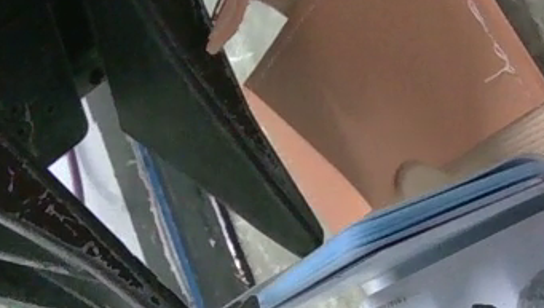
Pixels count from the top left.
The distance from the camera to the surface at (252, 130) is 17 centimetres.
The distance separating the surface at (128, 130) and the surface at (407, 262) is roughly 9 centimetres.
The surface at (498, 267) sits 16 centimetres from the camera.
The distance from the camera to the surface at (128, 130) is 21 centimetres.
The surface at (407, 262) is at a depth of 19 centimetres.
The distance separating the surface at (498, 267) and the surface at (252, 130) is roughly 7 centimetres.
Checking the surface at (315, 273) against the surface at (286, 219), the one with less depth is the surface at (315, 273).
From the lens, the surface at (425, 302) is about 19 centimetres away.
